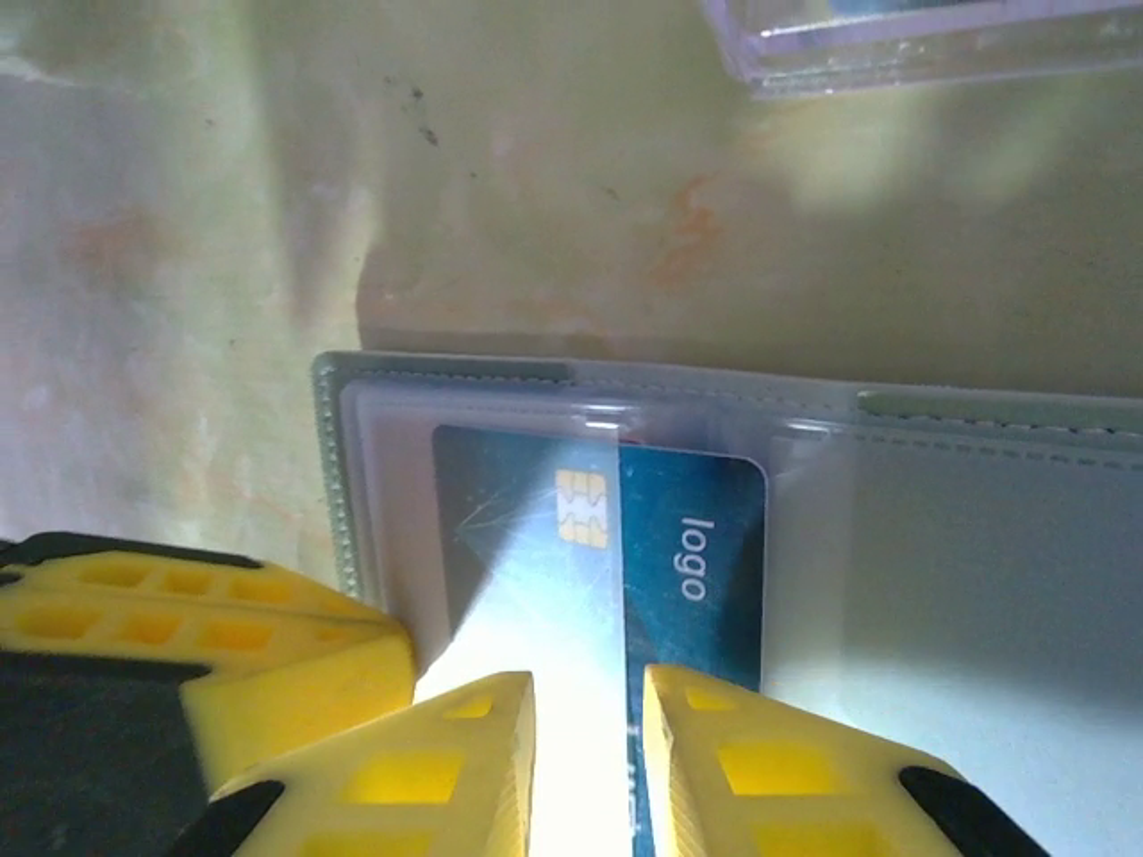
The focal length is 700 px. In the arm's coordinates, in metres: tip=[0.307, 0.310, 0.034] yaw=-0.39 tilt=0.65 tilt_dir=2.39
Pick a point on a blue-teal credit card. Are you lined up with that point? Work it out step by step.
Blue-teal credit card: at (690, 554)
Where the gripper would land if lowered straight down: (651, 648)
Error right in the image ~ 0.007 m
Error up in the image ~ 0.016 m
Image right, in the arm's axes = (cos(yaw), sin(yaw)) = (cos(-0.39), sin(-0.39)) = (0.925, -0.380)
Image up, in the arm's axes = (-sin(yaw), cos(yaw)) = (0.380, 0.925)
Move = error right * image right + error up * image up = 0.007 * (0.925, -0.380) + 0.016 * (0.380, 0.925) = (0.013, 0.012) m
Target = tip + move = (0.307, 0.310) + (0.013, 0.012) = (0.320, 0.322) m
Distance to move = sqrt(0.013**2 + 0.012**2) = 0.018 m
Lined up (within 0.02 m)? 0.018 < 0.02, so yes
